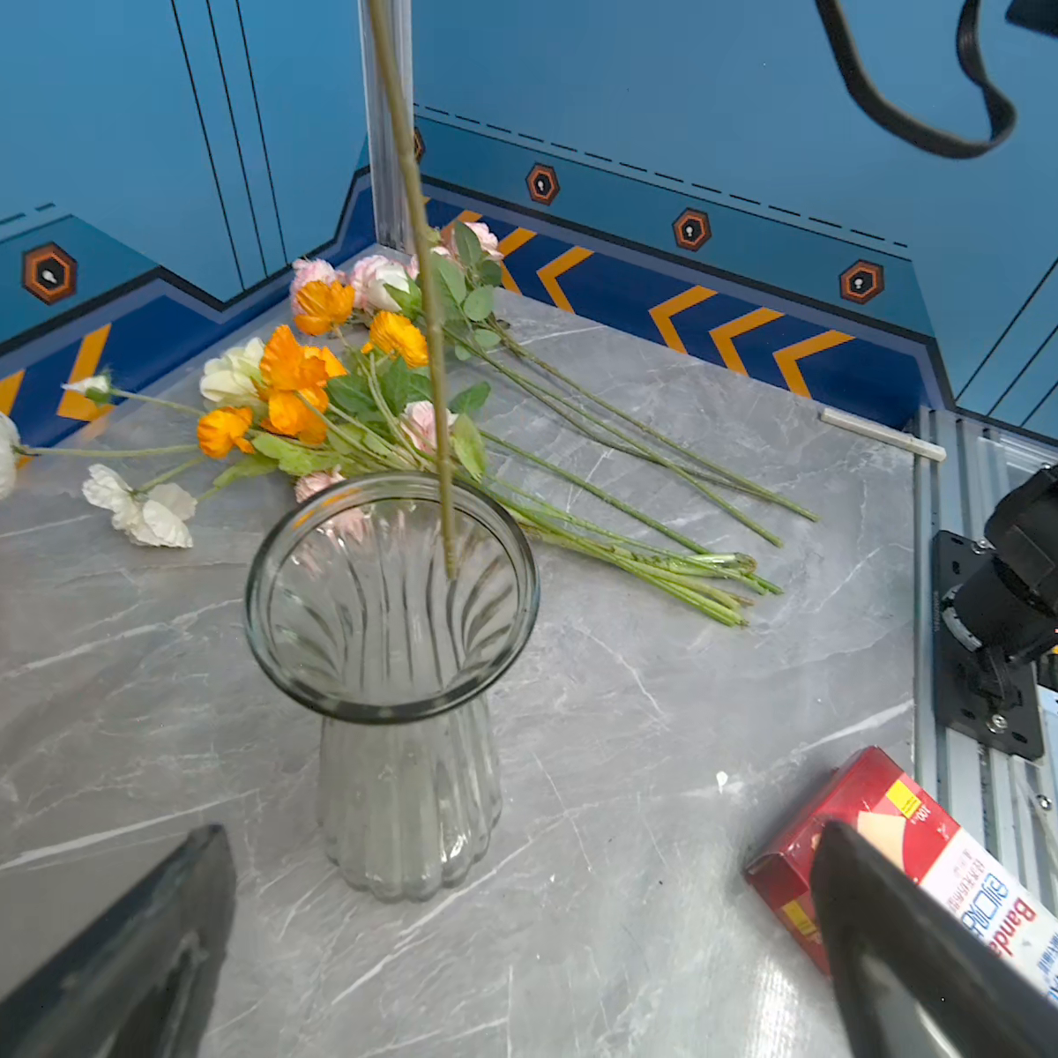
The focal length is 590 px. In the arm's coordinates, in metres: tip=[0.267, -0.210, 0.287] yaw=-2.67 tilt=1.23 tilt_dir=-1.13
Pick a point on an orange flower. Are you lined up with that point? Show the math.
Orange flower: at (226, 424)
Going straight down, the gripper lands at: (471, 1042)
Gap right in the picture ≈ -0.197 m
Gap up in the picture ≈ 0.320 m
Picture right, in the arm's axes = (cos(yaw), sin(yaw)) = (cos(-2.67), sin(-2.67)) = (-0.891, -0.454)
Picture up, in the arm's axes = (-sin(yaw), cos(yaw)) = (0.454, -0.891)
Move = gap right × picture right + gap up × picture up = -0.197 × (-0.891, -0.454) + 0.320 × (0.454, -0.891) = (0.321, -0.196) m
Target = tip + move = (0.267, -0.210) + (0.321, -0.196) = (0.588, -0.406) m
Length of the move = √(0.321² + (-0.196)²) = 0.376 m
Lined up (within 0.02 m)? 0.376 ≥ 0.02, so no
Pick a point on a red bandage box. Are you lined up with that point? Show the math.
Red bandage box: at (873, 795)
Going straight down, the gripper lands at: (471, 1042)
Gap right in the picture ≈ 0.230 m
Gap up in the picture ≈ 0.101 m
Picture right, in the arm's axes = (cos(yaw), sin(yaw)) = (cos(-2.67), sin(-2.67)) = (-0.891, -0.454)
Picture up, in the arm's axes = (-sin(yaw), cos(yaw)) = (0.454, -0.891)
Move = gap right × picture right + gap up × picture up = 0.230 × (-0.891, -0.454) + 0.101 × (0.454, -0.891) = (-0.159, -0.194) m
Target = tip + move = (0.267, -0.210) + (-0.159, -0.194) = (0.108, -0.404) m
Length of the move = √((-0.159)² + (-0.194)²) = 0.251 m
Lined up (within 0.02 m)? 0.251 ≥ 0.02, so no
